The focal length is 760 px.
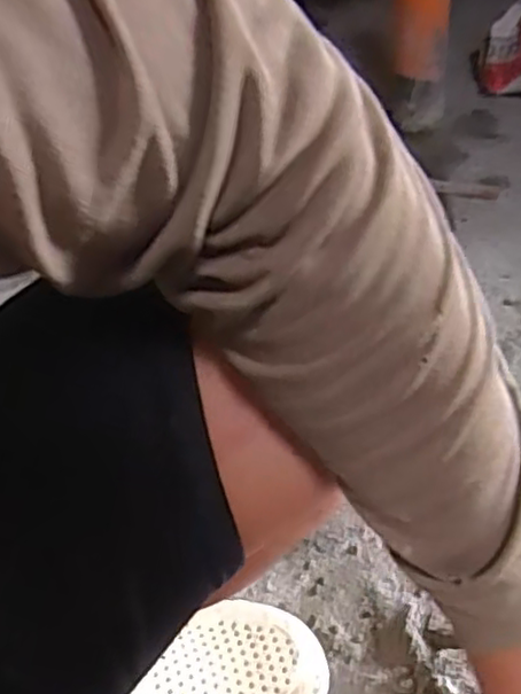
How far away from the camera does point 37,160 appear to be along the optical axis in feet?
0.592

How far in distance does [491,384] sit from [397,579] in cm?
39.4

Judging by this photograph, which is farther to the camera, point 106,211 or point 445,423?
point 445,423

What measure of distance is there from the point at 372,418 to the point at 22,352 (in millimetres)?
191

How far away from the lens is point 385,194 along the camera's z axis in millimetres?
234

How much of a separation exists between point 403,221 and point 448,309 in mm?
31

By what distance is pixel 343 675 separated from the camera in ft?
1.831

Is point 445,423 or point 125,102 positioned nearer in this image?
point 125,102

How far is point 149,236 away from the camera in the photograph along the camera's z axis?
21.8 cm

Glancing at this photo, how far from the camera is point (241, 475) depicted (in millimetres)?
321

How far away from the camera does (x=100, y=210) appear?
7.75 inches

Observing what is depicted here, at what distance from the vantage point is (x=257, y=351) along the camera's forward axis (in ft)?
0.866

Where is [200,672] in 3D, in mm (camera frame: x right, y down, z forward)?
(-43, 232, 510)

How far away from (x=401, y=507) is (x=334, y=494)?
5.9cm

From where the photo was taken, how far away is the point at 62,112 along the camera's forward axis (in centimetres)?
18.0

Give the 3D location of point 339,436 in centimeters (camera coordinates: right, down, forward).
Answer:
(2.9, 3.3, 27.2)

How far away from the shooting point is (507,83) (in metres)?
1.064

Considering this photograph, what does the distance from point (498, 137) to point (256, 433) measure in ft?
2.702

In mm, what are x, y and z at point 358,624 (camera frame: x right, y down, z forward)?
(82, 230, 595)

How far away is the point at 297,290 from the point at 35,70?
0.307ft
